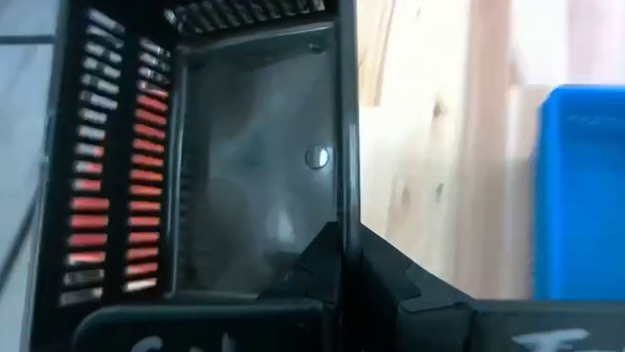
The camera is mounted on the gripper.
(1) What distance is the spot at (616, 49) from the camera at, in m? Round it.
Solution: 0.28 metres
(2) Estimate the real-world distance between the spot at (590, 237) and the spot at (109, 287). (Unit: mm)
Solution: 302 millimetres
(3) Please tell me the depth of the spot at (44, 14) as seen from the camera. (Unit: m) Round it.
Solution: 2.10 metres
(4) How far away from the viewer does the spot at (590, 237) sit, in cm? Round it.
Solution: 23 centimetres
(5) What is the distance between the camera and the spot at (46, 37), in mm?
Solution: 1998 millimetres
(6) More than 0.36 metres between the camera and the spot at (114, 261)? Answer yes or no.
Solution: No
